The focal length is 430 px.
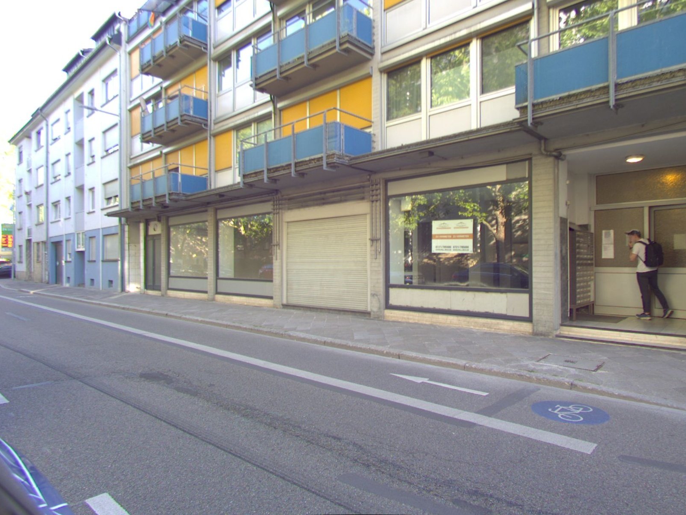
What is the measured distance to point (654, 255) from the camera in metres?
8.01

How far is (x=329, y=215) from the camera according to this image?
11771 mm

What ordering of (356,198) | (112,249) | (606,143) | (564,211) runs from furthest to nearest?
(112,249), (356,198), (564,211), (606,143)

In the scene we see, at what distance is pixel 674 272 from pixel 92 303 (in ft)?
64.6

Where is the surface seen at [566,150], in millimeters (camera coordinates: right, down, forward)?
(4105, -1912, 7659)

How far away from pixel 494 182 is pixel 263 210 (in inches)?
310

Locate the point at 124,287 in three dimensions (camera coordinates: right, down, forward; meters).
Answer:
(-10.77, 1.45, 21.76)

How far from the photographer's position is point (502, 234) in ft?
63.4

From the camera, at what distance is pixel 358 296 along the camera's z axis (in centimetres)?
1104

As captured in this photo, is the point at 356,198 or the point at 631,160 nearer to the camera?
the point at 631,160

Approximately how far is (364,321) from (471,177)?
13.3 ft

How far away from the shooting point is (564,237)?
7.83 m

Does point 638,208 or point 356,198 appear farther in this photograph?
point 356,198

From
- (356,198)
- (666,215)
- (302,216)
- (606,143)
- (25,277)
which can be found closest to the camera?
(606,143)

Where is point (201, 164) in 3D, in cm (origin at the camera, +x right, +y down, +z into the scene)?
(-541, -349, 1672)

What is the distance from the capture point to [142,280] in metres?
20.3

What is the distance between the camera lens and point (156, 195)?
16.1 meters

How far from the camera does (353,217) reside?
1116cm

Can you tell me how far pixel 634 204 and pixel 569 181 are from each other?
1.96 meters

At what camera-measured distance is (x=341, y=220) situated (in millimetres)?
11487

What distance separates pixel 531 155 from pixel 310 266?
22.0 ft

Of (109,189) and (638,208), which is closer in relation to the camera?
(638,208)

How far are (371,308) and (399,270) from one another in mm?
1159
